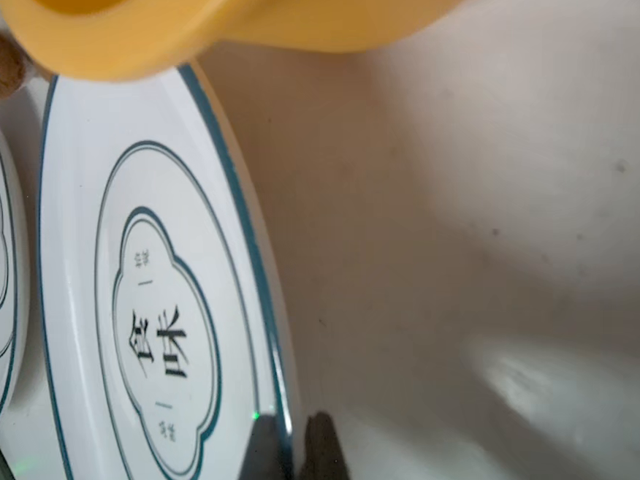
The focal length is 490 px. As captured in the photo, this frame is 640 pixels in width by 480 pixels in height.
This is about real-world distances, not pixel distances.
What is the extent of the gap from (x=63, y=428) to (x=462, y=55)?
0.681ft

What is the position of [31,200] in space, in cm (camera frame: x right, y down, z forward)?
(-14.7, -2.0, 24.2)

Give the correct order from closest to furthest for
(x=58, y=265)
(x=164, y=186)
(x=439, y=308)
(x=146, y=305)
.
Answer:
(x=439, y=308)
(x=164, y=186)
(x=146, y=305)
(x=58, y=265)

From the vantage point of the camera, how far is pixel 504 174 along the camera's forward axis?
96 millimetres

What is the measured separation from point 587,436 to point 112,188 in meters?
0.152

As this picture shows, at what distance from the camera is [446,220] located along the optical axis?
105mm

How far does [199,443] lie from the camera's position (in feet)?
0.506

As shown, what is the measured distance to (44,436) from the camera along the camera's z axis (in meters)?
0.255

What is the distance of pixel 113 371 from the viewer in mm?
192

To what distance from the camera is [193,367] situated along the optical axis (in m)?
0.152

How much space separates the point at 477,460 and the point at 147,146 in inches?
4.63

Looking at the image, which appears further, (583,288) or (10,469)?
(10,469)

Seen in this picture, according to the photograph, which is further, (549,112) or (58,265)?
(58,265)

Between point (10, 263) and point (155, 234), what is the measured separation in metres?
0.146

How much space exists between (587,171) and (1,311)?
285 millimetres

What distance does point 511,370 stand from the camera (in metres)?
0.104

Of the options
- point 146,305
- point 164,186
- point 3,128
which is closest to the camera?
point 164,186

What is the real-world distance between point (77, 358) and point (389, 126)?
0.167 metres

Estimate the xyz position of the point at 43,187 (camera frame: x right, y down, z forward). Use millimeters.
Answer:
(-118, -22, 203)

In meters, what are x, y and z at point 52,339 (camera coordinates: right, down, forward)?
(-0.115, 0.038, 0.214)

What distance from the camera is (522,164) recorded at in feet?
0.305

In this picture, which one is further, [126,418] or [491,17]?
[126,418]

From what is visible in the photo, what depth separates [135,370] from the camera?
17.9 cm
